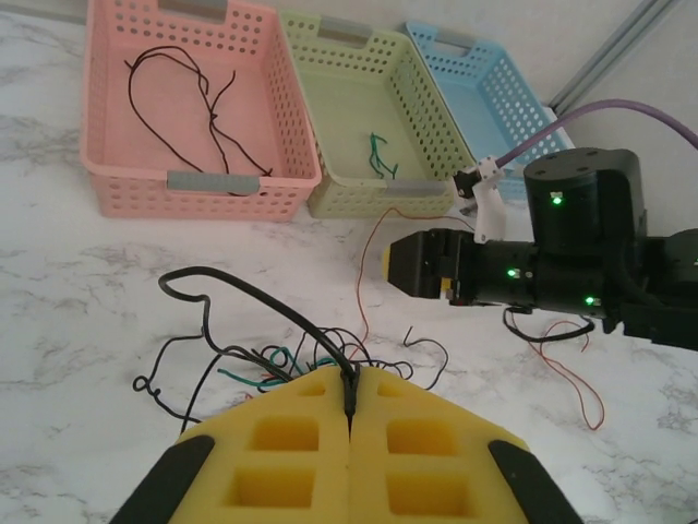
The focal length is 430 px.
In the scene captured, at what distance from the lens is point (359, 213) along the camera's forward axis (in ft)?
1.67

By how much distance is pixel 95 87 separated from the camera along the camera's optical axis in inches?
15.97

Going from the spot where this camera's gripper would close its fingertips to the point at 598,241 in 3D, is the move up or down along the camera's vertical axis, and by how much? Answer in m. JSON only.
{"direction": "up", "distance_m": 0.043}

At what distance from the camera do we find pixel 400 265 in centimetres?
38.9

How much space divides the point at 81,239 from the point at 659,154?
90.1 cm

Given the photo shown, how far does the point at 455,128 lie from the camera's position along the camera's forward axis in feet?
1.82

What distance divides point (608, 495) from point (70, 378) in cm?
54.1

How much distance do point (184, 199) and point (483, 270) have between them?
0.918 ft

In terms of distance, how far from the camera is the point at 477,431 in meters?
0.07

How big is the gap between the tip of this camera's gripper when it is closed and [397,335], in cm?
37.5

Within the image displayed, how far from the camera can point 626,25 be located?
2.530ft

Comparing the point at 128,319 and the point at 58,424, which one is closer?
the point at 58,424

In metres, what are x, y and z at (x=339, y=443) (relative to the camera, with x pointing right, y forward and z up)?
(-0.001, 0.064, -0.027)

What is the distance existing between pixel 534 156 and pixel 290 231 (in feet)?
1.46

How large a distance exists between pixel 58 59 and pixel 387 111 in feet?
1.41

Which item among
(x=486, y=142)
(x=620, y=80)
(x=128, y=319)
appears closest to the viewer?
(x=128, y=319)

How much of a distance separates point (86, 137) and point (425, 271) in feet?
1.02

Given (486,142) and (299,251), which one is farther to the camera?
(486,142)

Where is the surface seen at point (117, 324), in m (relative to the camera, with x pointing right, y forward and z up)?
(-0.199, 0.365, -0.055)

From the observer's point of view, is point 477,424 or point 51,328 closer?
point 477,424

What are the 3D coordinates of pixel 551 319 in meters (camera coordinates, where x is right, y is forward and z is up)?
(0.270, 0.560, -0.077)

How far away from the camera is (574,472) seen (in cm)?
45.5

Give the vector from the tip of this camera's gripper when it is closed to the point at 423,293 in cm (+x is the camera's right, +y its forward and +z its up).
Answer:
(6.7, 28.2, 0.1)

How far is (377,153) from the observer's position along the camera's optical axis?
23.46 inches

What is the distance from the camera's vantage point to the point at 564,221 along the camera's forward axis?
28.5 cm

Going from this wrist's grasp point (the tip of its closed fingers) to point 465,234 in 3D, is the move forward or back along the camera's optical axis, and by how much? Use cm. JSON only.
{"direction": "forward", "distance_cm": 26.3}

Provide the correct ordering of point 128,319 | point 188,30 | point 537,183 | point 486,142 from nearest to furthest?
point 537,183 < point 128,319 < point 188,30 < point 486,142
